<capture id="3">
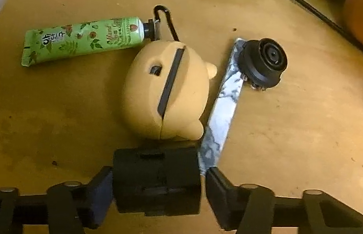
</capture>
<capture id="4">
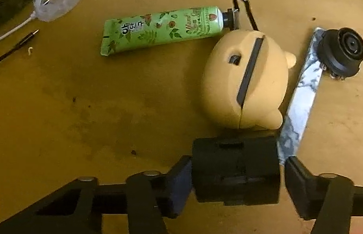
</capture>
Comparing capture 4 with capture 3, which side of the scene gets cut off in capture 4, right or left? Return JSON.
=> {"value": "right"}
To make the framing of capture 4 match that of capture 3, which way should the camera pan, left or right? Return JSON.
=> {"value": "right"}
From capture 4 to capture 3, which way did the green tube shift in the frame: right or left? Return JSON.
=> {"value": "left"}
